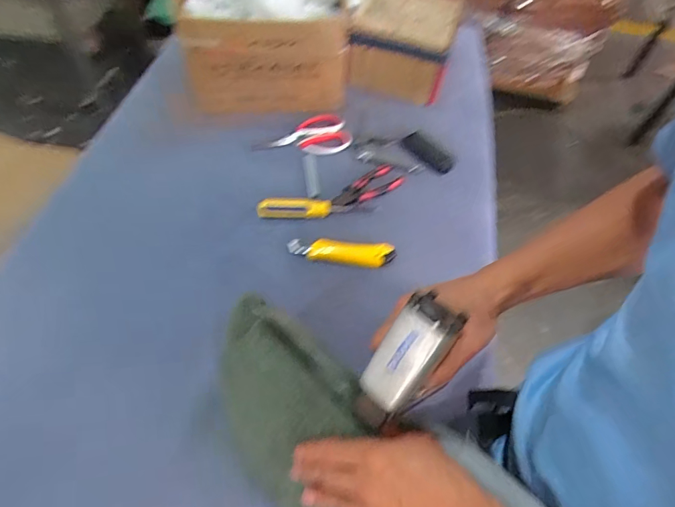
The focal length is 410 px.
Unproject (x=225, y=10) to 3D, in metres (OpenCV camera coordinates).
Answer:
(-0.216, -0.468, 0.797)

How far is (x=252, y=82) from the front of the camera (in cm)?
78.0

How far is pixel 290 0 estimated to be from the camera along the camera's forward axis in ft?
2.394

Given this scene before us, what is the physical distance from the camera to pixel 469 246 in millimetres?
759

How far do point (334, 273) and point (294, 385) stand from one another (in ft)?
0.917

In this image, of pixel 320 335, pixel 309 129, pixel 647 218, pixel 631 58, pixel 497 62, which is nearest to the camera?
pixel 647 218

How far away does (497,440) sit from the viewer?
0.459m

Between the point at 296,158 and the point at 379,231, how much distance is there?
8.75 inches

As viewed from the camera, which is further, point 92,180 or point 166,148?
point 166,148

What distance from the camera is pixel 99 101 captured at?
2.091 m

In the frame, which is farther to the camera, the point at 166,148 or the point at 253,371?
the point at 166,148

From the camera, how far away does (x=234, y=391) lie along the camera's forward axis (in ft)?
1.512

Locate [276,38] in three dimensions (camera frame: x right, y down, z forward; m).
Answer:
(-0.103, -0.361, 0.695)

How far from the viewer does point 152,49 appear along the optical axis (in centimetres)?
201.1

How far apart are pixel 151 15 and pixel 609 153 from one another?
6.988ft

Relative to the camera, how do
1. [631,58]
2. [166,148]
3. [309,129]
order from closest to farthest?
[166,148] < [309,129] < [631,58]

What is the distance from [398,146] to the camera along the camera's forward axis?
809 mm

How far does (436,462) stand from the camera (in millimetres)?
316

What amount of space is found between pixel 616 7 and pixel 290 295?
6.113 ft

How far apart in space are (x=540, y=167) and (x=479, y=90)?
3.257 ft

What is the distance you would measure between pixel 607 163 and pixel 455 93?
4.520ft

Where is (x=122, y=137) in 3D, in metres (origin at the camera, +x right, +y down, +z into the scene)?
(-0.366, -0.197, 0.704)

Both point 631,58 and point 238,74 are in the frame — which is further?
point 631,58
